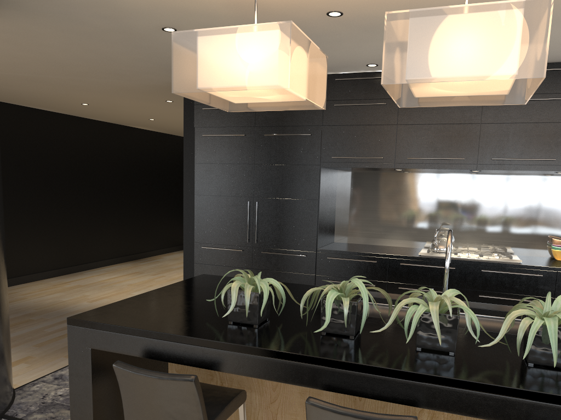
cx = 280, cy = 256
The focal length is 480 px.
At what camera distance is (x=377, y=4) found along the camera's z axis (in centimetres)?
285

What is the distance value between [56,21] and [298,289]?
8.27ft

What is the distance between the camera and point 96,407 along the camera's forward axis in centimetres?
211

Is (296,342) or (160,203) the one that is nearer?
(296,342)

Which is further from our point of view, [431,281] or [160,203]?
[160,203]

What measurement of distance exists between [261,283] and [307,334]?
29 cm

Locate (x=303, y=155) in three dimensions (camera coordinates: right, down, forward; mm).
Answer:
(227, -1005, 4821)

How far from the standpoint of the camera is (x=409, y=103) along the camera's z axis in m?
2.27

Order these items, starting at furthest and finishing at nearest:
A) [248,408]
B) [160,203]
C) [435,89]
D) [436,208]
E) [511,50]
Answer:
[160,203], [436,208], [248,408], [435,89], [511,50]

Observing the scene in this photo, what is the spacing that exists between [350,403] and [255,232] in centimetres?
303

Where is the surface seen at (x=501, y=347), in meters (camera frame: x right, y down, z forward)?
(0.85, 0.35, 1.86)

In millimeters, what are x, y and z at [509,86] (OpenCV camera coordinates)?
(900, -667, 1899)

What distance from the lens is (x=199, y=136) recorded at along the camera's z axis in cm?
520

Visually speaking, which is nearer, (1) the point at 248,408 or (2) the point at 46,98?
(1) the point at 248,408

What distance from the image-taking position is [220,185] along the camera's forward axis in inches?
204

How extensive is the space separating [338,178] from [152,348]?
12.7 ft

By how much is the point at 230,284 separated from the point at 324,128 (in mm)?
3068

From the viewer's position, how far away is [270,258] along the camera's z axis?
508 cm

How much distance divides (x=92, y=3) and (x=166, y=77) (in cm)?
211

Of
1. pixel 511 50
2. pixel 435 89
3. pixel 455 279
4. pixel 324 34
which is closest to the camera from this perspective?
pixel 511 50

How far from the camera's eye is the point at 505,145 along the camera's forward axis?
418 centimetres

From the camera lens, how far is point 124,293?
713cm

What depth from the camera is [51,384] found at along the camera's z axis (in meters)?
3.41
